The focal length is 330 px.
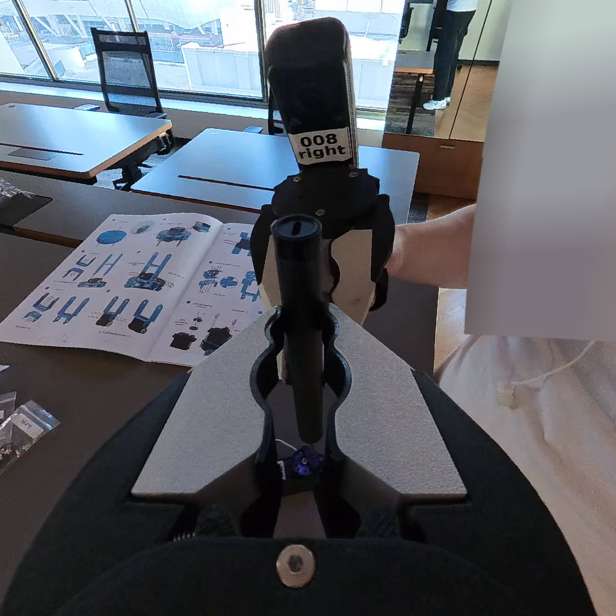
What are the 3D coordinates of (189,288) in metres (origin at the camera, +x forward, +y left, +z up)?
(0.450, 0.162, 0.022)

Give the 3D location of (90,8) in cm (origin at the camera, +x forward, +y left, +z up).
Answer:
(327.3, 198.7, 269.5)

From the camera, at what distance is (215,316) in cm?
41.1

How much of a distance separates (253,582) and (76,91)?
5002 mm

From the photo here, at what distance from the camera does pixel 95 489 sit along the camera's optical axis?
0.201 ft

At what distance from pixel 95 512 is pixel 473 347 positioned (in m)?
0.332

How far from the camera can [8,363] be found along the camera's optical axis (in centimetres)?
36.2

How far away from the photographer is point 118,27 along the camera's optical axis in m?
3.323

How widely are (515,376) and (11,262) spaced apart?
0.661m

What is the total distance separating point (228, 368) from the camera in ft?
0.313

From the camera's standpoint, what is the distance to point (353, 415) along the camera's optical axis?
7.9 cm

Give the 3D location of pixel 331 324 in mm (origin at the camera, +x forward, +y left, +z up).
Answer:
(120, -9, -7)

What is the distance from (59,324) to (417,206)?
8.918 feet

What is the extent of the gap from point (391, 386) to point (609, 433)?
0.213 metres

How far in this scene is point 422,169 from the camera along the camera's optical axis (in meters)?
2.707

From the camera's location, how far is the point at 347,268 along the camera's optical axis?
0.195 meters

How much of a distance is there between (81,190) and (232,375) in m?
0.729

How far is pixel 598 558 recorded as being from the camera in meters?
0.199
